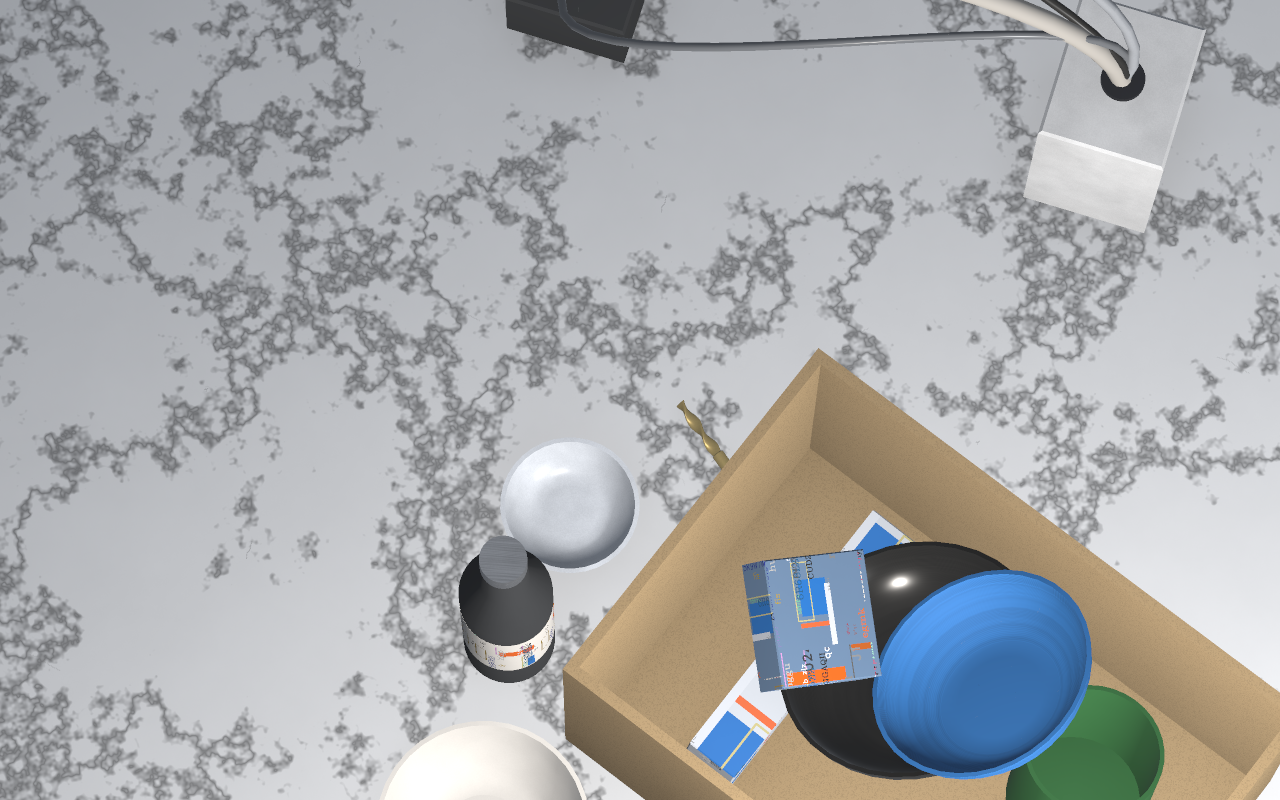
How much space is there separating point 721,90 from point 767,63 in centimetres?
3.6

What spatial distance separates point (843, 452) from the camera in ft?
12.81

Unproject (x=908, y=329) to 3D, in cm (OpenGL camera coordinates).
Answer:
(17.8, 4.7, -398.3)

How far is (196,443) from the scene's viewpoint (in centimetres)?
396.1

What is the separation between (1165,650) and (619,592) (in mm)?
384

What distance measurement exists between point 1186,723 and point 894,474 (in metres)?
0.25

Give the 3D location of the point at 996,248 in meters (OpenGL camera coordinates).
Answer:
(0.238, 0.101, -3.997)

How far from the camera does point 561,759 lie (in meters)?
3.86

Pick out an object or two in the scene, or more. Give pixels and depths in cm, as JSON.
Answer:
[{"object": "bottle", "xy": [507, 611], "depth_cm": 376.2}, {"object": "bowl", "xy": [570, 504], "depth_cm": 394.8}]

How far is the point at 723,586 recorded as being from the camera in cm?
393.6

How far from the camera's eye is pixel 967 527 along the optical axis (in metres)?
3.85

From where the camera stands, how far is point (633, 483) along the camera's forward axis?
3.93 m

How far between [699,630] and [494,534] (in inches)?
5.89

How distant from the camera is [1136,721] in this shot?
3.84 meters

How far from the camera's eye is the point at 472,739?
12.736 feet
